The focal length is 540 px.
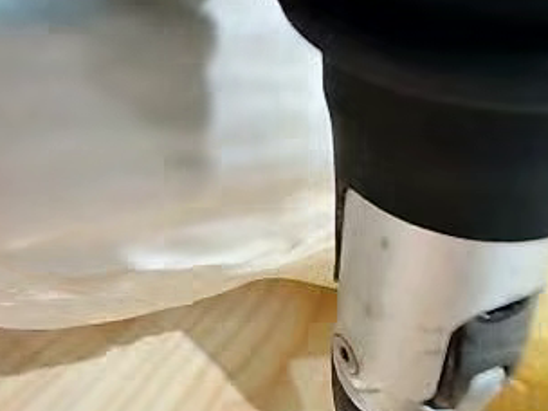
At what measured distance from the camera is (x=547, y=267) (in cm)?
7.8

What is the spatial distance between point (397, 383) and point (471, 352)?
0.01 m

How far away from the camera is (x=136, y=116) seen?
83 mm

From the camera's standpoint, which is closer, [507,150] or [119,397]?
[507,150]

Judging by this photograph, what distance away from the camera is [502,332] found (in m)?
0.08

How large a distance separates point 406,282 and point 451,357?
1.3 cm

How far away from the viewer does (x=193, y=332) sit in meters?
0.15

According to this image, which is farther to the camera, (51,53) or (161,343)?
(161,343)

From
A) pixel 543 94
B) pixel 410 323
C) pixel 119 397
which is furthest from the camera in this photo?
pixel 119 397

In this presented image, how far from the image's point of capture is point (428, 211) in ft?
0.23

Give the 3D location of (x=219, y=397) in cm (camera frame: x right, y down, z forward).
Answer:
(-1.5, 4.8, 14.4)

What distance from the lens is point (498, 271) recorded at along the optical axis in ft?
0.25

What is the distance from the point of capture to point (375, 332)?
0.08 metres

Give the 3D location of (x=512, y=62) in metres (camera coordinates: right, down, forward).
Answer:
(0.022, -0.014, 0.054)

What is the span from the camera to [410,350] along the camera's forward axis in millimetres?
83

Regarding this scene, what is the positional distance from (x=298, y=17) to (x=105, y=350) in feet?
0.33

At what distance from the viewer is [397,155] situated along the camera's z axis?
6.8cm

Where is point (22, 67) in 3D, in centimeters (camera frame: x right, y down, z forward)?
(-3.7, -2.0, 7.4)

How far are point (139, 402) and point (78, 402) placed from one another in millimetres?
15

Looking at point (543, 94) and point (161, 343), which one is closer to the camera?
point (543, 94)

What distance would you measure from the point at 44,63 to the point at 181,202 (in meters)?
0.03

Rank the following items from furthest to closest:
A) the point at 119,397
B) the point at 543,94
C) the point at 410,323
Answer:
the point at 119,397 > the point at 410,323 > the point at 543,94

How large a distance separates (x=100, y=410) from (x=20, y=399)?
18 mm
